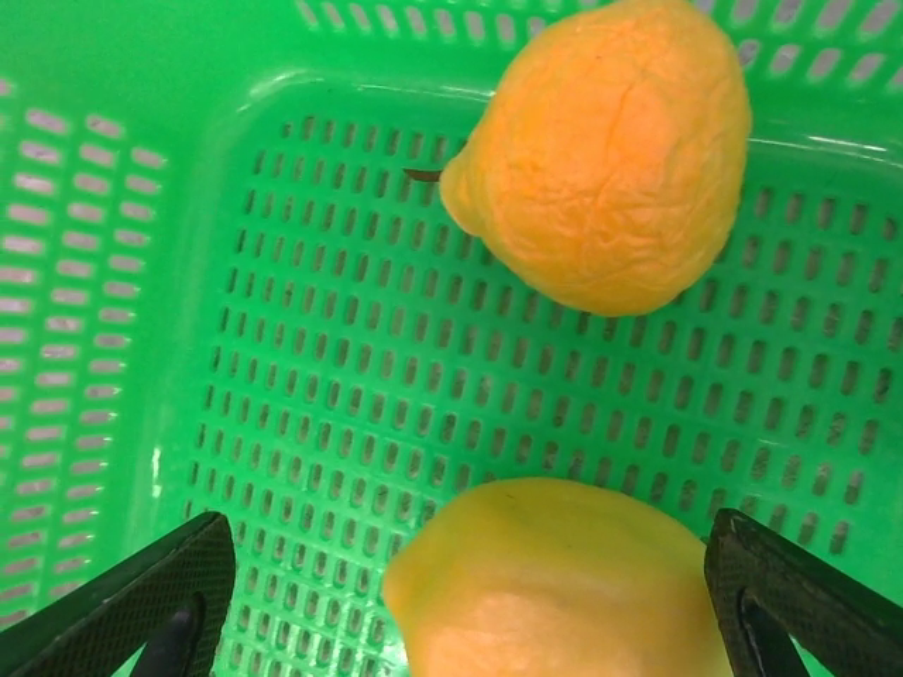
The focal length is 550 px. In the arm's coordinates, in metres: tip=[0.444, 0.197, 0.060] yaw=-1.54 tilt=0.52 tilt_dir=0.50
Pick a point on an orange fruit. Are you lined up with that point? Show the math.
Orange fruit: pixel (611, 147)
Spot straight below the gripper: (482, 521)
Error right in the picture: about 0.024 m
Error up in the picture: about 0.063 m
Picture right, in the arm's axes = (cos(yaw), sin(yaw)) = (cos(-1.54), sin(-1.54)) = (0.031, -1.000)
Picture up, in the arm's axes = (-sin(yaw), cos(yaw)) = (1.000, 0.031)
Move = error right * picture right + error up * picture up = 0.024 * (0.031, -1.000) + 0.063 * (1.000, 0.031) = (0.064, -0.022) m
Goal = tip + move = (0.444, 0.197) + (0.064, -0.022) = (0.508, 0.175) m
Length of the move = sqrt(0.064^2 + (-0.022)^2) = 0.068 m
Lined up (within 0.02 m)? 0.068 >= 0.02, so no
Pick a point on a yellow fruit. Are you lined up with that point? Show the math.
Yellow fruit: pixel (558, 584)
Spot straight below the gripper: (482, 521)
Error right in the picture: about 0.015 m
Error up in the picture: about -0.007 m
Picture right, in the arm's axes = (cos(yaw), sin(yaw)) = (cos(-1.54), sin(-1.54)) = (0.031, -1.000)
Picture up, in the arm's axes = (-sin(yaw), cos(yaw)) = (1.000, 0.031)
Move = error right * picture right + error up * picture up = 0.015 * (0.031, -1.000) + (-0.007) * (1.000, 0.031) = (-0.007, -0.015) m
Goal = tip + move = (0.444, 0.197) + (-0.007, -0.015) = (0.437, 0.182) m
Length of the move = sqrt((-0.007)^2 + (-0.015)^2) = 0.017 m
Lined up (within 0.02 m)? 0.017 < 0.02, so yes
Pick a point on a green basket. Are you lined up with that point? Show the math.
Green basket: pixel (168, 284)
Spot straight below the gripper: (482, 521)
Error right in the picture: about -0.095 m
Error up in the picture: about 0.051 m
Picture right, in the arm's axes = (cos(yaw), sin(yaw)) = (cos(-1.54), sin(-1.54)) = (0.031, -1.000)
Picture up, in the arm's axes = (-sin(yaw), cos(yaw)) = (1.000, 0.031)
Move = error right * picture right + error up * picture up = -0.095 * (0.031, -1.000) + 0.051 * (1.000, 0.031) = (0.048, 0.097) m
Goal = tip + move = (0.444, 0.197) + (0.048, 0.097) = (0.492, 0.294) m
Length of the move = sqrt(0.048^2 + 0.097^2) = 0.108 m
Lined up (within 0.02 m)? 0.108 >= 0.02, so no
